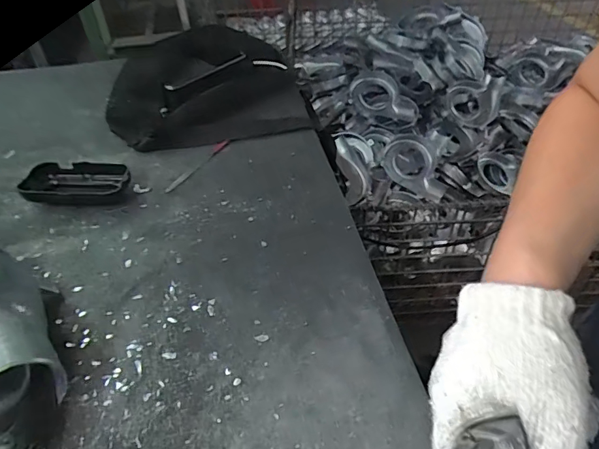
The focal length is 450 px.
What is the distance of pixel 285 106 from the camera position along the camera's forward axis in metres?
0.61

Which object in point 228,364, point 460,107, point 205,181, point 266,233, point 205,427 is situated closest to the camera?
point 205,427

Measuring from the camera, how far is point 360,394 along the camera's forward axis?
0.32 meters

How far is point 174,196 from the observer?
486 mm

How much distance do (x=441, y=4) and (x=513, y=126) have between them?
46.2 cm

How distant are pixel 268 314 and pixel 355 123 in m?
0.95

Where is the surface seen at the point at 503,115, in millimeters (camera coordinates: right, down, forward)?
(596, -317, 1308)

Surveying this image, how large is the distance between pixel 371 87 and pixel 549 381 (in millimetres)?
1161

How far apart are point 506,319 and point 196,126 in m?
0.40

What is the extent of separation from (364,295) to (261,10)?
222.9cm

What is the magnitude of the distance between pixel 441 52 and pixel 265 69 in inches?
34.15

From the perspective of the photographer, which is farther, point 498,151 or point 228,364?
point 498,151

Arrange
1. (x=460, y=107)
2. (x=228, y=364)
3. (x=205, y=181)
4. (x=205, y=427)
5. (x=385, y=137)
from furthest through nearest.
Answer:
(x=460, y=107) > (x=385, y=137) > (x=205, y=181) > (x=228, y=364) > (x=205, y=427)

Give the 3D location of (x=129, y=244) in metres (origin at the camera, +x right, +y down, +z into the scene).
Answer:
(-0.165, 0.019, 0.434)

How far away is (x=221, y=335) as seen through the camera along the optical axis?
0.36 metres

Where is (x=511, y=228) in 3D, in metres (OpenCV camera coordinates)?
(0.158, 0.003, 0.335)

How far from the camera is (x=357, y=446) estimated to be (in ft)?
0.97

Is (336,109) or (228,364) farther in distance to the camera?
(336,109)

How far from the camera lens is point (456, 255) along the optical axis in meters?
1.00

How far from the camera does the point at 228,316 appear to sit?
0.38 m

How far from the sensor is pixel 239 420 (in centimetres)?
31.1

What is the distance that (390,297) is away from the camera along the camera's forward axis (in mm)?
1056

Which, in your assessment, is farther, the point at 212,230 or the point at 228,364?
the point at 212,230
